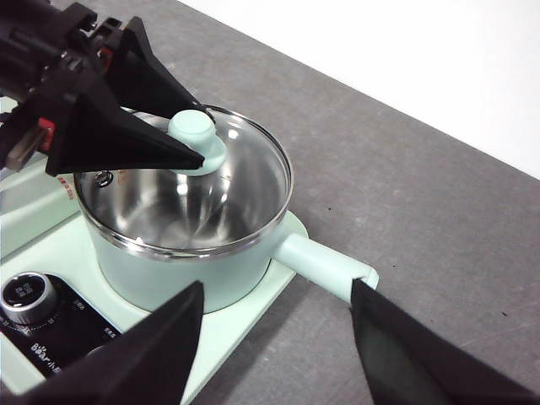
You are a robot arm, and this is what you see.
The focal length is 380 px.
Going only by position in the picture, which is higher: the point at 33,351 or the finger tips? the finger tips
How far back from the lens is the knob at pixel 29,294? 10.6 inches
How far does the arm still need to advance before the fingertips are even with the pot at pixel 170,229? 6.0 inches
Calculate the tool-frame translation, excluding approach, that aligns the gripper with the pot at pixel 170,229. 3.2 inches left, 2.0 inches down
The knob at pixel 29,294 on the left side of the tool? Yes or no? yes
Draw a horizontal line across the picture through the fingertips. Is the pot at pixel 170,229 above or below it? above
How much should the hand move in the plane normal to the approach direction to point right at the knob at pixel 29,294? 6.9 inches left, 3.4 inches down
